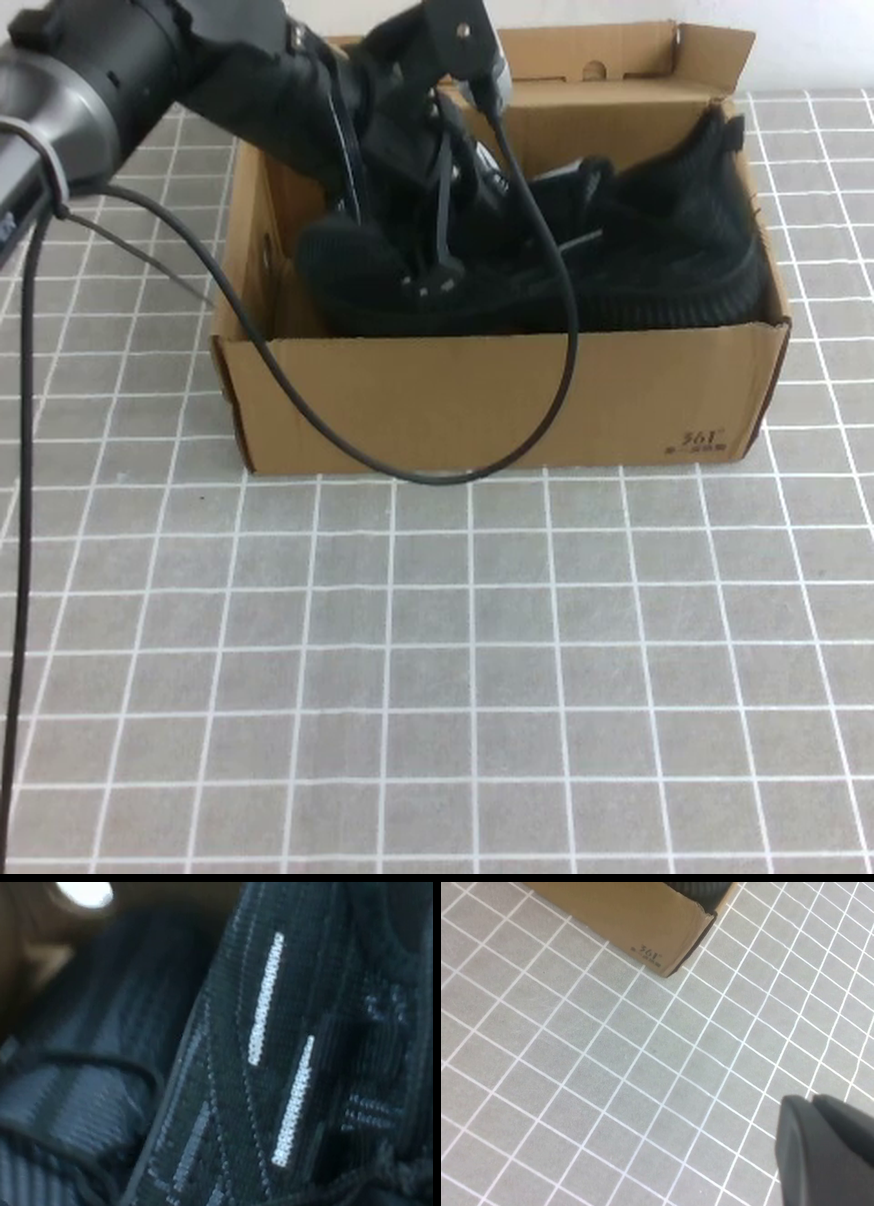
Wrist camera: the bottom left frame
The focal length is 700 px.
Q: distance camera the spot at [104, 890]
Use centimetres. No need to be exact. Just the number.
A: 30
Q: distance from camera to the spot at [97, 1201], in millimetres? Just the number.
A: 204
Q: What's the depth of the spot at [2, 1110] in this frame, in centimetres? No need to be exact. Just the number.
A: 23
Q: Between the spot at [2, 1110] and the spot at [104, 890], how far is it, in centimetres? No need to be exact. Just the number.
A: 11
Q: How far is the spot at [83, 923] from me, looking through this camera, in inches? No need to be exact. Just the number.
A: 12
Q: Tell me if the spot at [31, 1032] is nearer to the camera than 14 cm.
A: no
